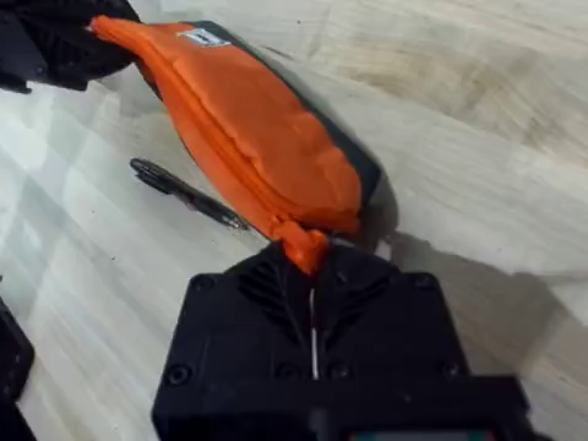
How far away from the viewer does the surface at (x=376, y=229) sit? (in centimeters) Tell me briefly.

About 27.1 cm from the camera.

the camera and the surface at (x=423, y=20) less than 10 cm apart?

Nope.

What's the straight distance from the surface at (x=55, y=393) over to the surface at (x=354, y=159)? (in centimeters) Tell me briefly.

About 40.3 cm, straight-line.

